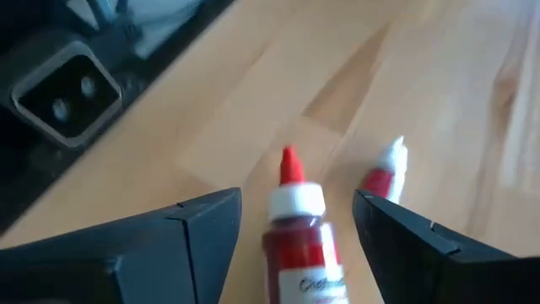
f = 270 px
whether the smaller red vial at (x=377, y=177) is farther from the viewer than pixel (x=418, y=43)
No.

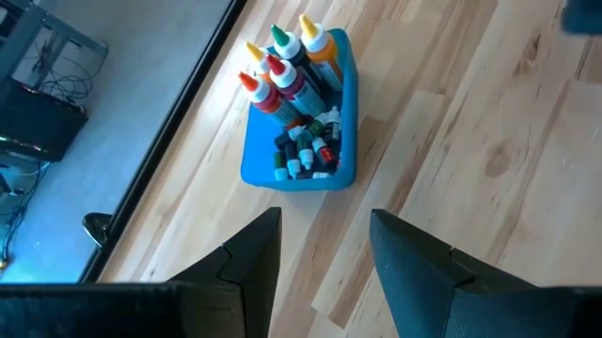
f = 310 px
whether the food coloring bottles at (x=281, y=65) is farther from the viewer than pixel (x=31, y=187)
No.

